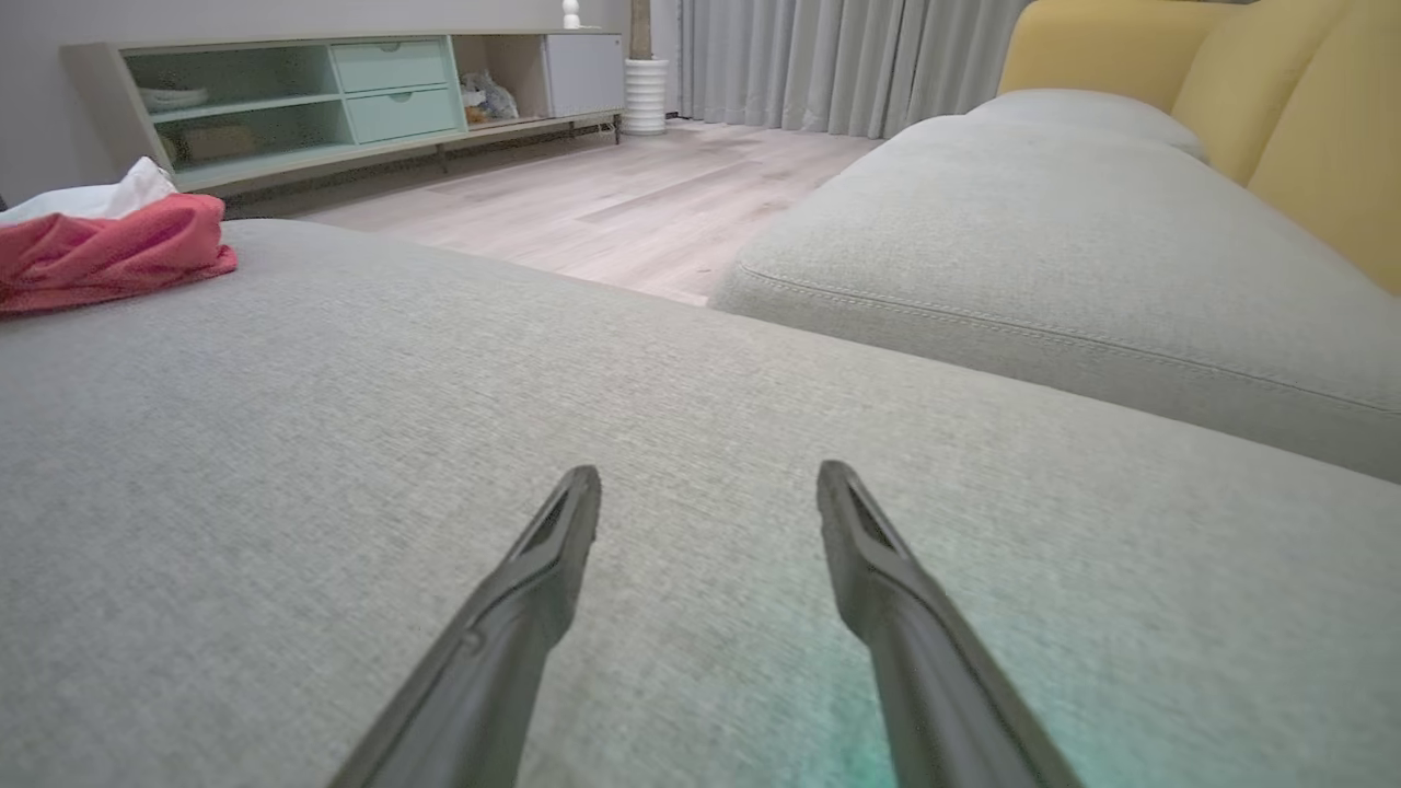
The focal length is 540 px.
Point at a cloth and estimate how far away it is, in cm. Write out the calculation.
Position in the image: (148, 250)
Opposite edges: (107, 219), (120, 297)
Size in the image = √((120 − 107)² + (297 − 219)²) = 79 px
Physical size ≈ 3.8 cm
Depth = focal length × physical size / size in the image = 540 × 3.8 / 79 = 26.0 cm
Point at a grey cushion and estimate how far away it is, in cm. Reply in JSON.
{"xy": [299, 428], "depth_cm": 16.7}
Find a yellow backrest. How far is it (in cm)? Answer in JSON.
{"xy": [1257, 50], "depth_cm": 108.0}
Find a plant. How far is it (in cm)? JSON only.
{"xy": [639, 50], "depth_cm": 283.3}
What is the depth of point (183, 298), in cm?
26.3
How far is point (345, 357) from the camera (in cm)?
20.7
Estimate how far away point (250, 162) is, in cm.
157.8
